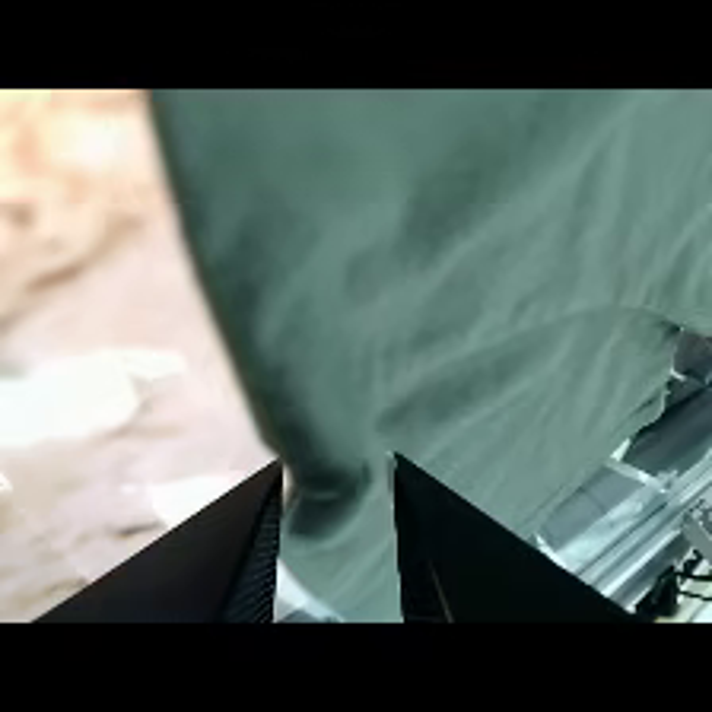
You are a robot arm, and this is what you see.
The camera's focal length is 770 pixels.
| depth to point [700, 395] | 21.4 inches |
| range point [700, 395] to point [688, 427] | 1.0 inches |
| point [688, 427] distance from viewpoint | 21.5 inches |
